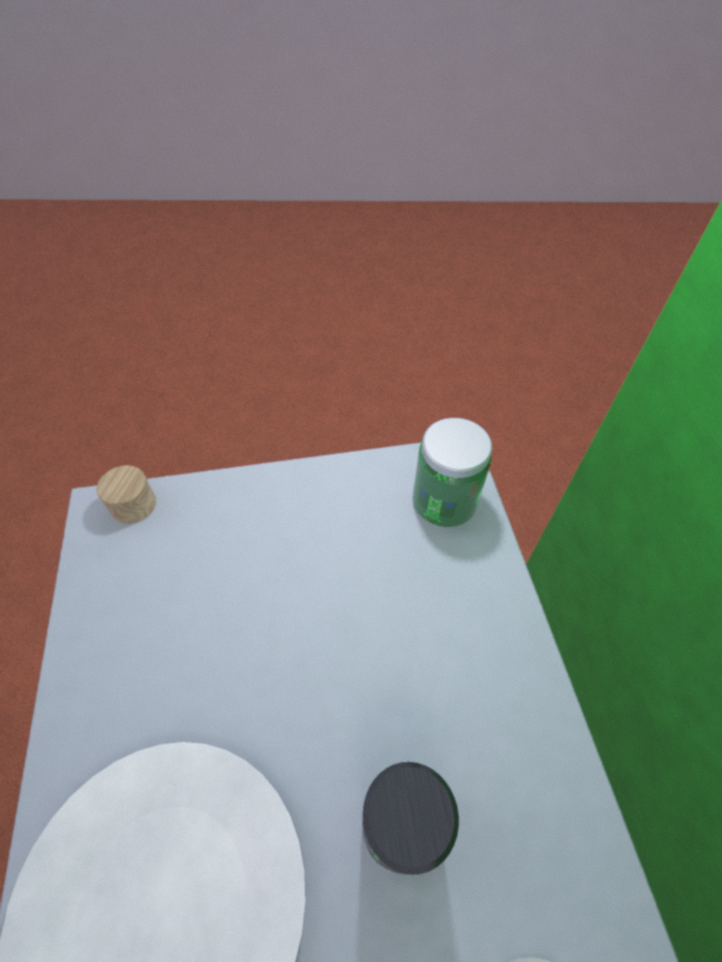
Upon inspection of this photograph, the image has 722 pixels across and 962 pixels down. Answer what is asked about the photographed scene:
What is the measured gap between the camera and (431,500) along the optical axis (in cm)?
60.2

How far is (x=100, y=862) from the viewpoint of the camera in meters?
0.45

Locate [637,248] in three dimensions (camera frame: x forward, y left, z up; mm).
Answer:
(2159, -1100, 925)

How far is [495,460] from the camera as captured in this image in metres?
1.54

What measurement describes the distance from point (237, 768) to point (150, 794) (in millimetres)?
77

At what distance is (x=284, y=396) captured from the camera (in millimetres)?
1682

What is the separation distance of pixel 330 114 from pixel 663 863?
2.44 metres

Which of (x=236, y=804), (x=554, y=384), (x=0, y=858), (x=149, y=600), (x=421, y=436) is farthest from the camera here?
(x=554, y=384)

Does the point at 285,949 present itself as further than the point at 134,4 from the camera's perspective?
No

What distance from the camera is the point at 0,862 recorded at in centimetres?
99.3

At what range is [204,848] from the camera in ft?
1.49

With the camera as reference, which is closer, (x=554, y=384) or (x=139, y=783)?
(x=139, y=783)

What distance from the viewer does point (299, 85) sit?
2029 mm

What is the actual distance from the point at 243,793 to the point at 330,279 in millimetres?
1874

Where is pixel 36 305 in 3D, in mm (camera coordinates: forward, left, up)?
(1946, 1163, 628)

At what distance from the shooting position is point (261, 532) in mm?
638

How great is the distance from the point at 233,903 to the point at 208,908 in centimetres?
2.0
